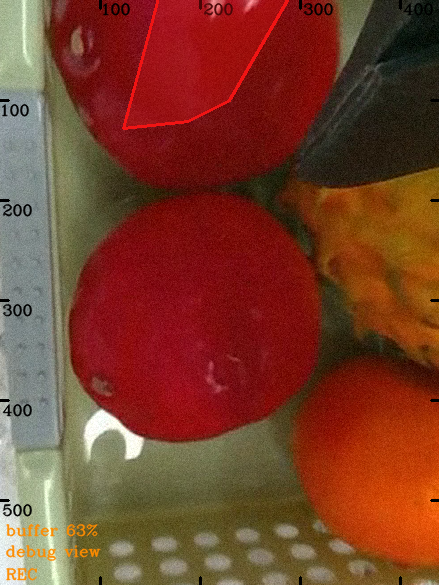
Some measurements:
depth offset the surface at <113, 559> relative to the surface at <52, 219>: 56 mm
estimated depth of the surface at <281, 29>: 171 mm
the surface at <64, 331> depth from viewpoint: 199 mm
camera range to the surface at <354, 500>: 208 mm
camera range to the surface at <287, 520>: 248 mm
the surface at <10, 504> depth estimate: 240 mm
